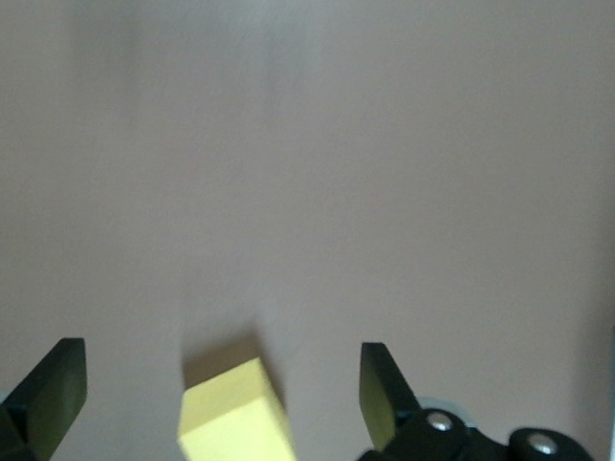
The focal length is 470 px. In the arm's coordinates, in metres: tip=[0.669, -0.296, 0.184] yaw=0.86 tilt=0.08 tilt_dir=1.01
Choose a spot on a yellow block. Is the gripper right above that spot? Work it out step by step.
Yellow block: at (234, 429)
Where the gripper would land: (221, 253)
Error right in the image ≈ 0.006 m
Error up in the image ≈ -0.105 m
Image right, in the arm's axes = (cos(yaw), sin(yaw)) = (cos(0.86), sin(0.86)) = (0.652, 0.758)
Image up, in the arm's axes = (-sin(yaw), cos(yaw)) = (-0.758, 0.652)
Move = error right · image right + error up · image up = 0.006 · (0.652, 0.758) + (-0.105) · (-0.758, 0.652) = (0.084, -0.064) m
New position = tip + move = (0.669, -0.296) + (0.084, -0.064) = (0.753, -0.360) m
Distance to move = √(0.084² + (-0.064)²) = 0.106 m
Lined up (within 0.02 m)? 0.106 ≥ 0.02, so no
